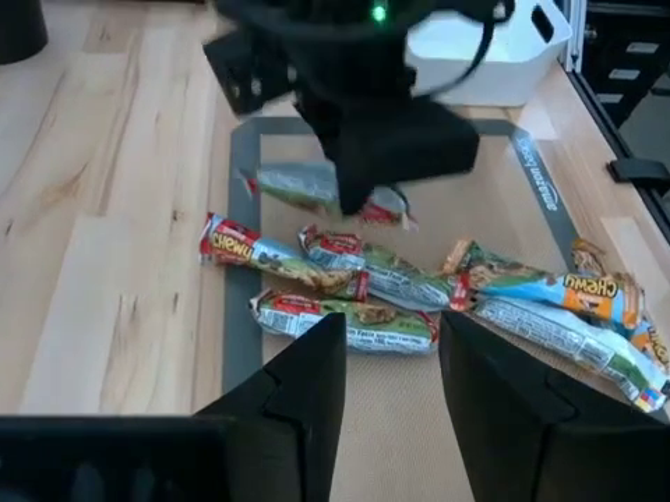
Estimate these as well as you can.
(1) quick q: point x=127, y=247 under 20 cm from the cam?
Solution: No.
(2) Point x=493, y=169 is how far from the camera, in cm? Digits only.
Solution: 42.2
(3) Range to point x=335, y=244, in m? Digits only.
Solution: 0.330
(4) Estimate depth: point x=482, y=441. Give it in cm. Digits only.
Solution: 7.8
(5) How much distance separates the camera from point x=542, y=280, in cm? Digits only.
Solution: 30.9
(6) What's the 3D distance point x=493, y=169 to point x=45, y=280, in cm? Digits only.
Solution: 37.9
